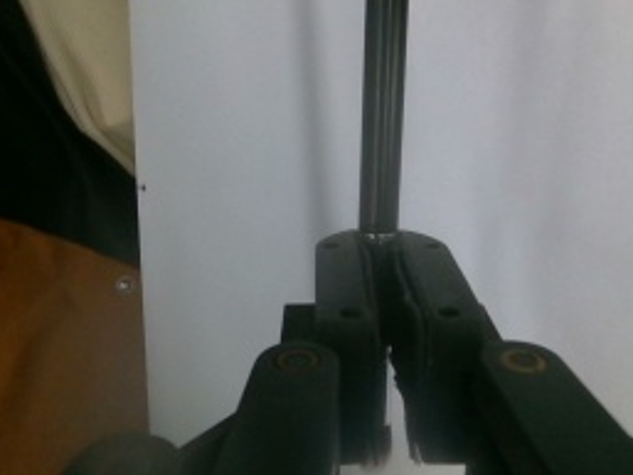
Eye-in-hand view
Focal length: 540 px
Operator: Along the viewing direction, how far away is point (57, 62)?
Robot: 0.287 m
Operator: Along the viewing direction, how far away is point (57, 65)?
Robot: 0.287 m
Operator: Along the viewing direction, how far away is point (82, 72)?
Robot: 0.288 m
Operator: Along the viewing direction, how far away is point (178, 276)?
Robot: 0.179 m
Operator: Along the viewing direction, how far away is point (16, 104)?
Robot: 0.269 m
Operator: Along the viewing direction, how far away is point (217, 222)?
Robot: 0.178 m
